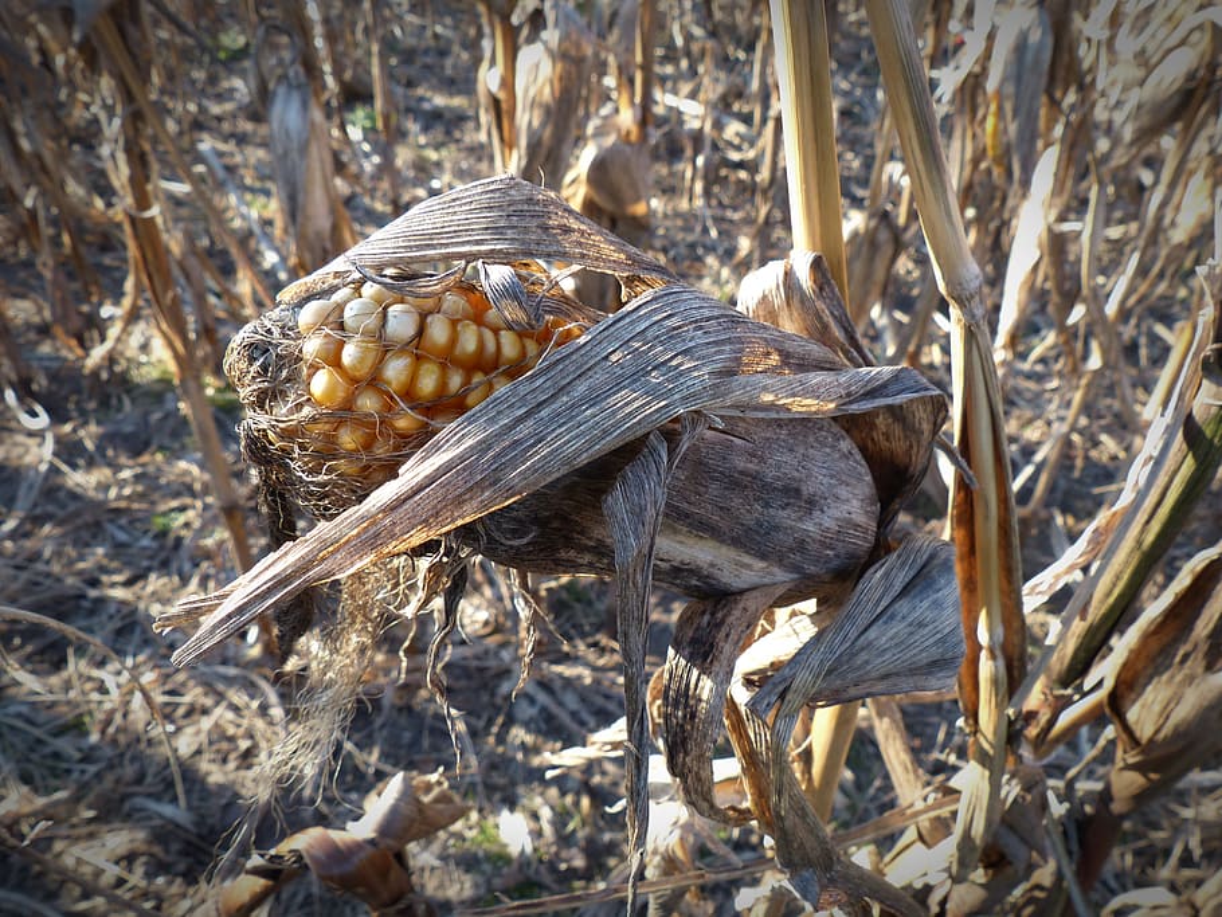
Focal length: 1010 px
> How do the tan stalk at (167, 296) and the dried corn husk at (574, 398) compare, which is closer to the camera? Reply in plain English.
Comparing the tan stalk at (167, 296) with the dried corn husk at (574, 398), the nearer to the camera is the dried corn husk.
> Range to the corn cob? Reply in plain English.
The corn cob is at a depth of 27.0 centimetres.
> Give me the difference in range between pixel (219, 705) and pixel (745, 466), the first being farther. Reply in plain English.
Measured from the camera, pixel (219, 705) sits behind pixel (745, 466) by 43.9 centimetres.
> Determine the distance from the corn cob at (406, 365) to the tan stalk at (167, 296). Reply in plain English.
Measured in 3D, the distance from the corn cob at (406, 365) to the tan stalk at (167, 296) is 43.8 centimetres.
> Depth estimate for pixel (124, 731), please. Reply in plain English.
The range from the camera to pixel (124, 731) is 71.2 centimetres.
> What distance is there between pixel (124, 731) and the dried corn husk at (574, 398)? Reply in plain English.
The 3D distance between pixel (124, 731) and the dried corn husk at (574, 398) comes to 59.9 centimetres.
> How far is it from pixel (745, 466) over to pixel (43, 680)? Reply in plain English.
In the real scene, pixel (745, 466) and pixel (43, 680) are separated by 64.9 centimetres, point to point.
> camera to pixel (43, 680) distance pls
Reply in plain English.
The depth at pixel (43, 680) is 73.4 centimetres.
